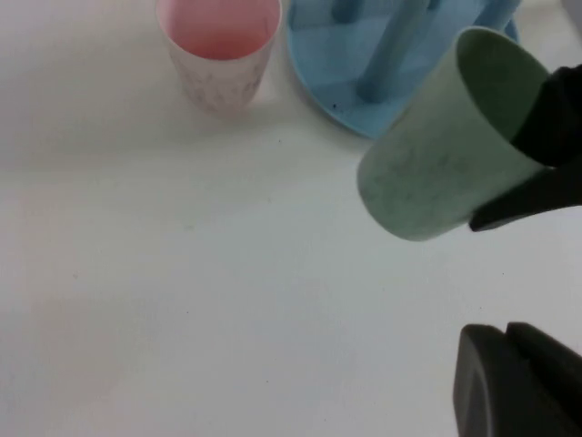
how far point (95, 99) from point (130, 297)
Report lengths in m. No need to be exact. My estimate is 0.15 m.
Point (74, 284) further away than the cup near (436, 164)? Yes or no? yes
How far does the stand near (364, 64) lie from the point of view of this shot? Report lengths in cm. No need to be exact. About 44 cm.
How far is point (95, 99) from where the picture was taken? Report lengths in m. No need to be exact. It's about 0.41 m away.
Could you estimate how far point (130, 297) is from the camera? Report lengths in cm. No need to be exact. Approximately 37 cm.
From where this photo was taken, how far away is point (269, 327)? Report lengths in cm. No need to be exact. 38 cm.
